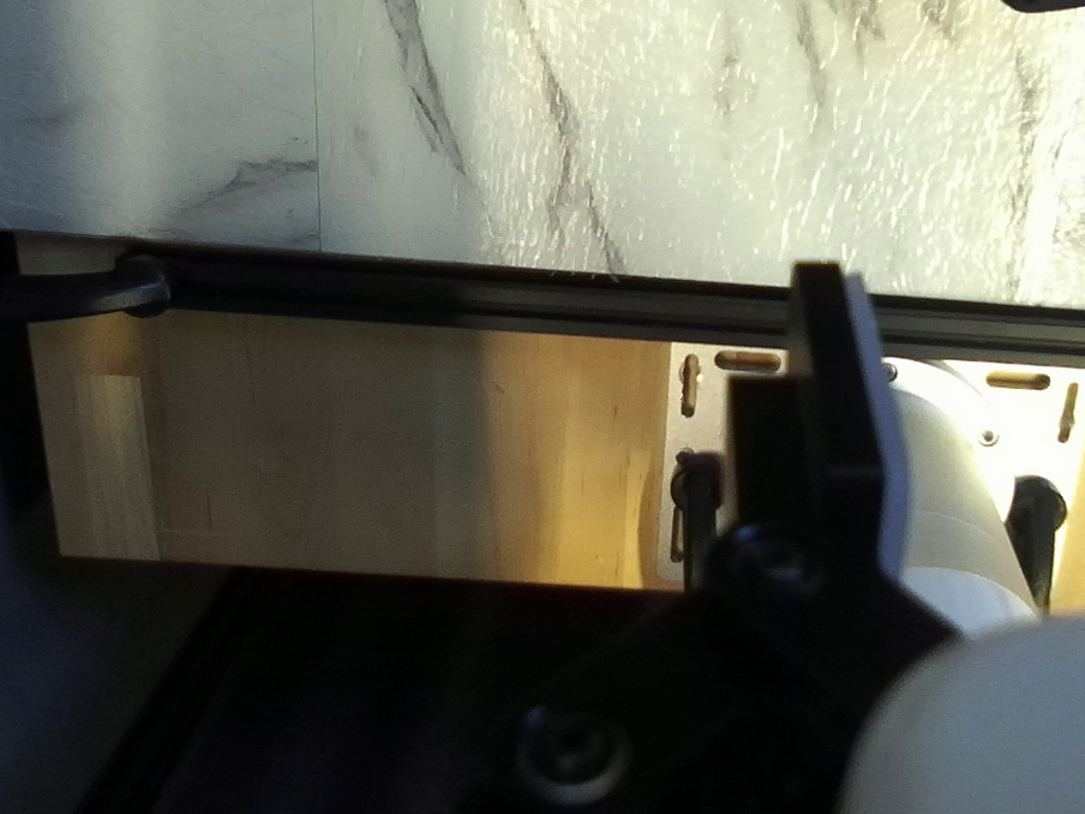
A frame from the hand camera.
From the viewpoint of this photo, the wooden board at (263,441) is 59cm away.
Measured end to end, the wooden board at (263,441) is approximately 28cm.
